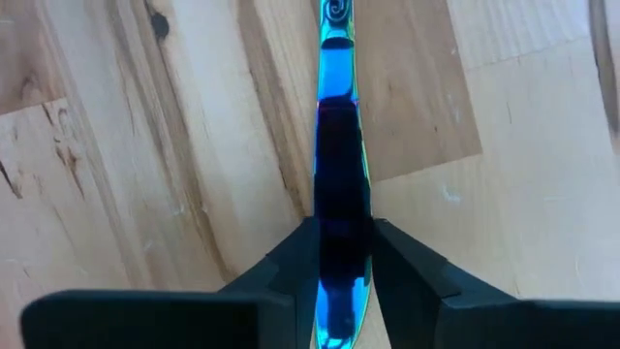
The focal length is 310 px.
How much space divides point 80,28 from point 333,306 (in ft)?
0.385

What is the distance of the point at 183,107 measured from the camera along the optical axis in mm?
98

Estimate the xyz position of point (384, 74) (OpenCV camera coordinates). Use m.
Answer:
(0.021, -0.031, 0.094)

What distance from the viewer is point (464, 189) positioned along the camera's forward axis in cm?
9.7

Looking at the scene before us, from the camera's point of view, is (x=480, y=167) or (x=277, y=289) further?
(x=480, y=167)

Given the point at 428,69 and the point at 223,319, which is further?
the point at 428,69

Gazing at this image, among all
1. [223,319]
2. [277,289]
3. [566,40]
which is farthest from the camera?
[566,40]

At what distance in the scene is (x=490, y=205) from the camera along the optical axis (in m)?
0.098

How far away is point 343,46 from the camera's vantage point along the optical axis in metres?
0.093

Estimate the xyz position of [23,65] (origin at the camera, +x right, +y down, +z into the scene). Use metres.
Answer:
(-0.089, -0.035, 0.096)

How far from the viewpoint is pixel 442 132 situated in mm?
95

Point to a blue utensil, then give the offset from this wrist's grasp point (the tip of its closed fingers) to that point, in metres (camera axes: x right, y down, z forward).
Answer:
(341, 145), offset (-0.001, -0.029, -0.012)

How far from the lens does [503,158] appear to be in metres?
0.096

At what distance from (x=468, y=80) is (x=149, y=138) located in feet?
0.327

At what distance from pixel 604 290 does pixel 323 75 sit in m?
0.114

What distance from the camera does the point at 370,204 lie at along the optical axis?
0.099 meters

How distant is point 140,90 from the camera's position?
97 millimetres
